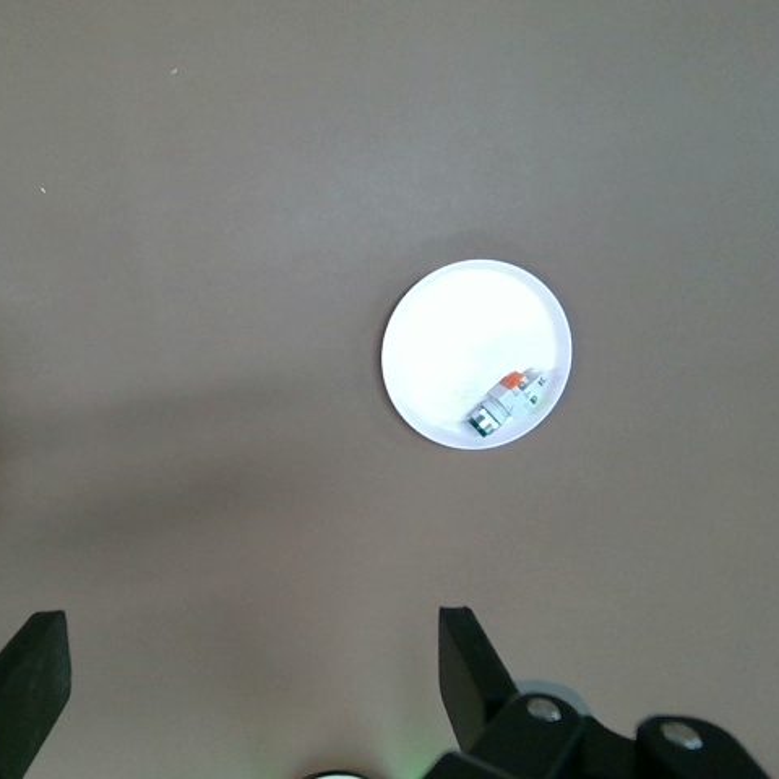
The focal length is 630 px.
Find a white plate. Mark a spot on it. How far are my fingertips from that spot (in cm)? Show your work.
Where the fingertips would meet: pixel (254, 620), depth ≈ 16.4 cm
White plate: pixel (477, 320), depth ≈ 61.7 cm
Forward = object depth − fingertip depth = 61.7 − 16.4 = 45.3 cm
Right of the fingertips ≈ 18.9 cm
Down from the fingertips ≈ -13.0 cm
Distance = √(forward² + right² + down²) = √(45.3² + 18.9² + (-13.0)²) = 50.8 cm
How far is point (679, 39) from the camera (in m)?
0.575
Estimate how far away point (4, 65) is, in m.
0.582
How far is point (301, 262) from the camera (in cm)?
61.1
